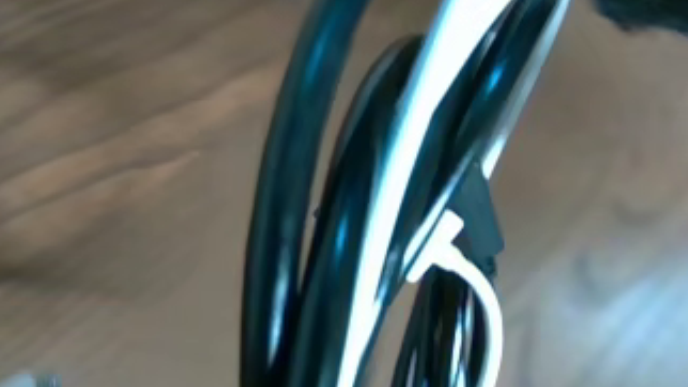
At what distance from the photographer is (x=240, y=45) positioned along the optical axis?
34.3 centimetres

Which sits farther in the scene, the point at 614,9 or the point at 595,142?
the point at 595,142

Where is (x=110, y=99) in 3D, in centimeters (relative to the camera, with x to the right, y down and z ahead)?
(-10.1, -4.1, 29.2)

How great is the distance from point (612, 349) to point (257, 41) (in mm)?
284

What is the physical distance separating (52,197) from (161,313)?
0.06m

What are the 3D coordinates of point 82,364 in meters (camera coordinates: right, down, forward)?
(-0.099, 0.065, 0.252)

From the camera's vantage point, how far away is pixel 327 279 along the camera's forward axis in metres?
0.08

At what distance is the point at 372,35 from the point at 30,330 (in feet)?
0.83

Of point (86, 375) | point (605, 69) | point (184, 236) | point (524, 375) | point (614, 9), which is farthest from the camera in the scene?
point (605, 69)

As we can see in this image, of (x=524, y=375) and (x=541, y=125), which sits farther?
(x=541, y=125)

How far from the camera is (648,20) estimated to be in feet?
0.47

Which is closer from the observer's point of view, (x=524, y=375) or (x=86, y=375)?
(x=86, y=375)

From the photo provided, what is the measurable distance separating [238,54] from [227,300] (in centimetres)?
12.3

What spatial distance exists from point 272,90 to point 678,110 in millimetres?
379

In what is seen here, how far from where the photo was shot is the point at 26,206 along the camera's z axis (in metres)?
0.26

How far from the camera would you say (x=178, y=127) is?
0.31m

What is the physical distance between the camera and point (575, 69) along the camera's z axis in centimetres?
51.0

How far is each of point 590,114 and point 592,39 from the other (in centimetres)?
6.9

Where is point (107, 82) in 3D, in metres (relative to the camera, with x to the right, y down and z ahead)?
(-0.103, -0.048, 0.294)

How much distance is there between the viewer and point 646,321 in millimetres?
469

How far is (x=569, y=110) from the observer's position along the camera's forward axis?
492 millimetres

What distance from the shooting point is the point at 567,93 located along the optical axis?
0.50 m

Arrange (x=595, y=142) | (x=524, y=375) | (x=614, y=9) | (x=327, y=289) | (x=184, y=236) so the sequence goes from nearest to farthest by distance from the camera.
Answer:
(x=327, y=289)
(x=614, y=9)
(x=184, y=236)
(x=524, y=375)
(x=595, y=142)
